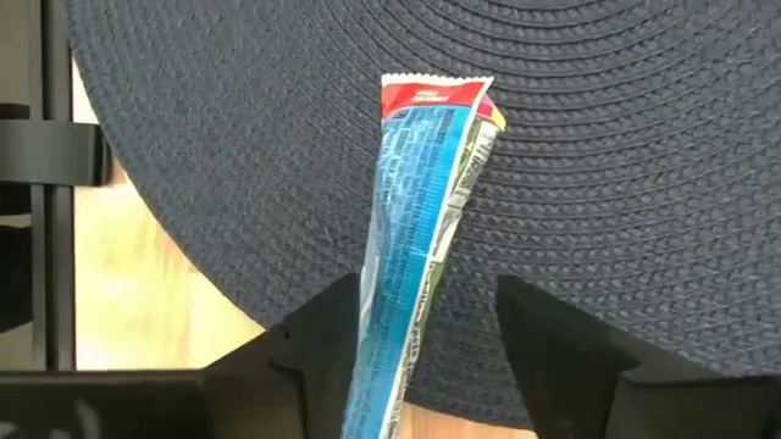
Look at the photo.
What's the range from the camera to the blue bar near column 409, row 264? 10.8 centimeters
how far sideways is the blue bar near column 409, row 264 from the tool tip 0.6 centimeters left
